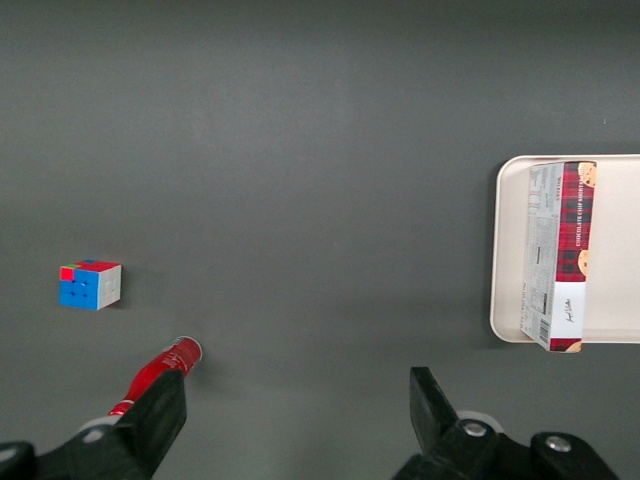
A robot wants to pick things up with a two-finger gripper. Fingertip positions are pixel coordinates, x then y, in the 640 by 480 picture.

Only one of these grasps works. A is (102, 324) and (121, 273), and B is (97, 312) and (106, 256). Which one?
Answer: B

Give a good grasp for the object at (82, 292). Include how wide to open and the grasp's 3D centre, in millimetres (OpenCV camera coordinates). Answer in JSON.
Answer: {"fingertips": [[78, 257], [109, 310]], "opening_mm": 89, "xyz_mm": [-336, 57, 565]}

